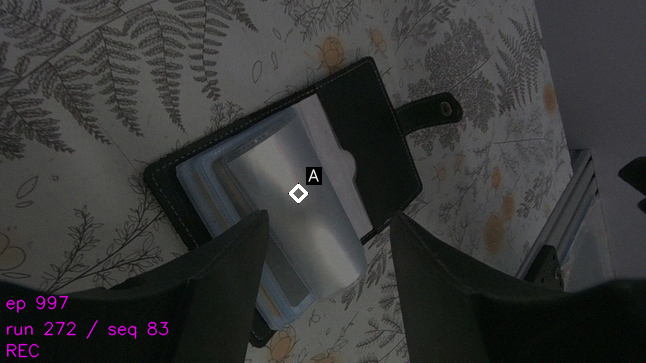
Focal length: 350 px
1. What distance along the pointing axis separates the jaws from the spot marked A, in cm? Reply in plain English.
The spot marked A is 2.3 centimeters ahead.
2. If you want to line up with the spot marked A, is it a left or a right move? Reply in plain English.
I'd say left.
